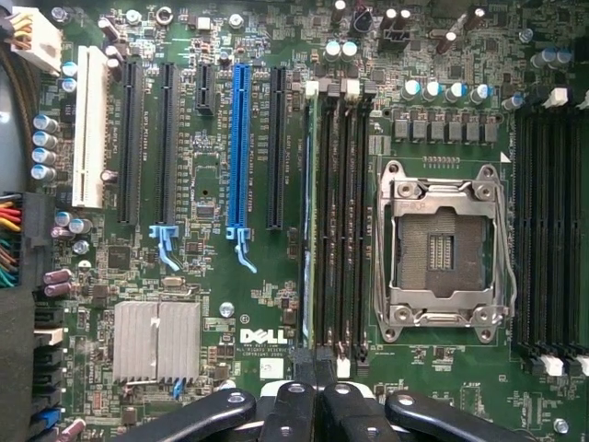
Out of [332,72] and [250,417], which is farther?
[332,72]

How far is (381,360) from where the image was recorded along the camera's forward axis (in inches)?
8.23

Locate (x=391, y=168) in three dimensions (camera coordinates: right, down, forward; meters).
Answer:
(0.057, -0.033, 0.212)

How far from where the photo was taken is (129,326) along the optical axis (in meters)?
0.194

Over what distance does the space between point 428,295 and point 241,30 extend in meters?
0.187

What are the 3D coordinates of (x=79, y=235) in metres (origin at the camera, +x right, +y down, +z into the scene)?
(-0.122, 0.006, 0.205)

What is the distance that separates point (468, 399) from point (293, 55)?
0.742 feet

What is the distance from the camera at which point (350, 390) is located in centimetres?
9.9

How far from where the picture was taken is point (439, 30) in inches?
8.31

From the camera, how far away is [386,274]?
20.8 centimetres

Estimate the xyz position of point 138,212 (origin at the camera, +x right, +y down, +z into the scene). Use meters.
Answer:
(-0.088, -0.007, 0.205)

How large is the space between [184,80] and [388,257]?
15.6 centimetres

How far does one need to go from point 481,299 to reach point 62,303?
0.787ft

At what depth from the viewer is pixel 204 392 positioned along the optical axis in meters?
0.206

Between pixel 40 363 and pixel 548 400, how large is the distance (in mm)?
290

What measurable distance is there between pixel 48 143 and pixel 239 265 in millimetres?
127

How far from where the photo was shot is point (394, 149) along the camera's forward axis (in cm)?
21.2

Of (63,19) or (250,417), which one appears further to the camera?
(63,19)

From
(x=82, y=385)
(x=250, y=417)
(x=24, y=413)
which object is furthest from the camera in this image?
(x=82, y=385)

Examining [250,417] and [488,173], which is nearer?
[250,417]

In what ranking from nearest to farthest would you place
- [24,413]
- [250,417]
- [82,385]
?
[250,417] → [24,413] → [82,385]

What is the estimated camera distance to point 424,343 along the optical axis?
0.210 meters

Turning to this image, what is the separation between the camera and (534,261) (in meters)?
0.210
